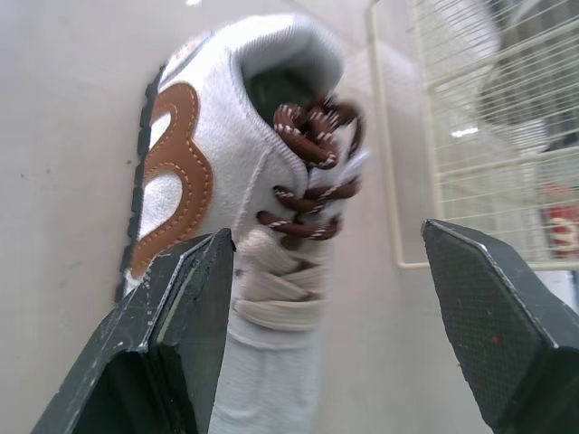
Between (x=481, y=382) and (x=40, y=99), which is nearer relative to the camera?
(x=481, y=382)

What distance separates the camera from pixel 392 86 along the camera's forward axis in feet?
1.076

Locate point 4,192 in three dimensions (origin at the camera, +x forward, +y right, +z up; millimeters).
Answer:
(116, -95, 8)

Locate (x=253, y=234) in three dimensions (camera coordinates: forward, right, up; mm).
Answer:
(113, -12, -6)

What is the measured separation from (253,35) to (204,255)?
0.247 ft

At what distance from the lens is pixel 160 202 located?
126 mm

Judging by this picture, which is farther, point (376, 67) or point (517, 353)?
point (376, 67)

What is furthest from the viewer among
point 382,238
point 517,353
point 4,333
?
point 382,238

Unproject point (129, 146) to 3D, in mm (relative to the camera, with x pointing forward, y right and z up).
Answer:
(148, -68, 29)

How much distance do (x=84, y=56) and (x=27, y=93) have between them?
0.028 meters

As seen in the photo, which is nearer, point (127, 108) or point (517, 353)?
point (517, 353)

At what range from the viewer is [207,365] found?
0.237 ft

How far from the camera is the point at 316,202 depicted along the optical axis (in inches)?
4.46

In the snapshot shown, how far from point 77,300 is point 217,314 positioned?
0.074m

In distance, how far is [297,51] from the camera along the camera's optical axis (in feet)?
0.402

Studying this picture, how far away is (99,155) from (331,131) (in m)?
0.091

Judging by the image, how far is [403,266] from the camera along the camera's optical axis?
283 millimetres

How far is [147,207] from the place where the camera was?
0.131 metres

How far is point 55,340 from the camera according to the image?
11.9 centimetres

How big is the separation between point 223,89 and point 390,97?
247 mm

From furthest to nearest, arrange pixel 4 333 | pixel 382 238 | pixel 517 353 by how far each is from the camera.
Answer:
pixel 382 238 > pixel 4 333 > pixel 517 353

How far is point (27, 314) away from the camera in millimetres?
115
